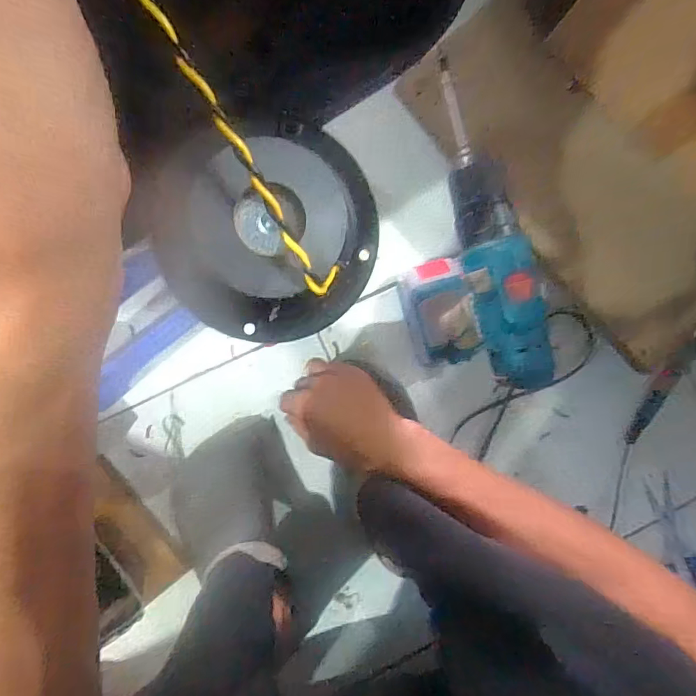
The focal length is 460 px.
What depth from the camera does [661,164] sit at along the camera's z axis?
0.461 m

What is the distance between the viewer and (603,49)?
432 millimetres

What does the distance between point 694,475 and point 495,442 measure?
0.240m

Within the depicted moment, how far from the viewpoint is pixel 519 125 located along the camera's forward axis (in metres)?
0.496

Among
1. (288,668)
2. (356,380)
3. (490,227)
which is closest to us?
(490,227)

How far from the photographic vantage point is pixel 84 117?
8.2 centimetres

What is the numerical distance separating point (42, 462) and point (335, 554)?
0.465 meters

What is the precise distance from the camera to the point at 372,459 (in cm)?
38.7

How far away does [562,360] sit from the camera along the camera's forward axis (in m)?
0.544

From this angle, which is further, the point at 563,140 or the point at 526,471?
the point at 526,471

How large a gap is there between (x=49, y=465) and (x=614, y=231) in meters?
0.543

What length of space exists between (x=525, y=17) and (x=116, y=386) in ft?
1.832

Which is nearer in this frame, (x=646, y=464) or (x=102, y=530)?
(x=102, y=530)

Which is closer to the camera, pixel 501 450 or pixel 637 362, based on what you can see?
pixel 637 362

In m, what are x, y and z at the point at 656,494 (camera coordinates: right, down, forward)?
(0.369, 0.175, 0.555)

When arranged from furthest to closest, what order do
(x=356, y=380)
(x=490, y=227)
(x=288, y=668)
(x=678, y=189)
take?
(x=288, y=668) > (x=678, y=189) > (x=356, y=380) > (x=490, y=227)

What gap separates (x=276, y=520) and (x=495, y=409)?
0.281 meters

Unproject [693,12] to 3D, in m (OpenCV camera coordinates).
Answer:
(0.283, -0.274, 0.380)

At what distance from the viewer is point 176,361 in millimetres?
519

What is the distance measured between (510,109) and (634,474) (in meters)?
0.440

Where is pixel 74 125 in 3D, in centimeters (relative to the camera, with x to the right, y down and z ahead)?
(-4.7, -3.8, 8.0)

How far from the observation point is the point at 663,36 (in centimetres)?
40.2

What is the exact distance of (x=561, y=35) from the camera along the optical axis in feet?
1.457
